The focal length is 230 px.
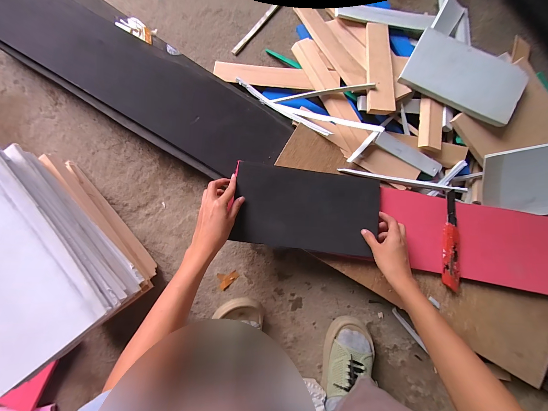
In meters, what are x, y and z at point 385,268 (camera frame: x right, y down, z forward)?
(0.183, 0.102, 0.381)

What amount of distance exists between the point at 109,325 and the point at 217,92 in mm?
527

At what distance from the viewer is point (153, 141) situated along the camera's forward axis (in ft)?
1.545

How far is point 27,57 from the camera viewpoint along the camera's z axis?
45.3cm

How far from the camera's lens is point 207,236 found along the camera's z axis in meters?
0.368

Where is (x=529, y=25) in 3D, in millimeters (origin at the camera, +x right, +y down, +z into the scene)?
(716, -503, 652)

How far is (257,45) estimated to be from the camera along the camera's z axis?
0.569m

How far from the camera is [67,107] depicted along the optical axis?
51.3cm

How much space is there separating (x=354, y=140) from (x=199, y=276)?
15.85 inches

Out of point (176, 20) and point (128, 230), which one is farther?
point (176, 20)

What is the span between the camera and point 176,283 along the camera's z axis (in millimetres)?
335

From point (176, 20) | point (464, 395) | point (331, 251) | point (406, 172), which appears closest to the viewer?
point (464, 395)

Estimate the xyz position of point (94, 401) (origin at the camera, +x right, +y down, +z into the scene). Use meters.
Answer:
(-0.192, 0.210, 0.249)

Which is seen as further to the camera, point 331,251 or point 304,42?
point 304,42

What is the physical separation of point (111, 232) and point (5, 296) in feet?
0.489

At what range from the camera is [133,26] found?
1.629 ft

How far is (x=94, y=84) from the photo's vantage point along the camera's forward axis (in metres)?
0.464

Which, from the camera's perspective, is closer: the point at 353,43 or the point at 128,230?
the point at 128,230

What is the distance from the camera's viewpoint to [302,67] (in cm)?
53.1

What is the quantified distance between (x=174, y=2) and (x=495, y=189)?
2.792ft

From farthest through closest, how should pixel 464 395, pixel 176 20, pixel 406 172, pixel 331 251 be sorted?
1. pixel 176 20
2. pixel 406 172
3. pixel 331 251
4. pixel 464 395

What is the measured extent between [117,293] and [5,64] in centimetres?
60.7

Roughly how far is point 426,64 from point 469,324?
0.578 metres
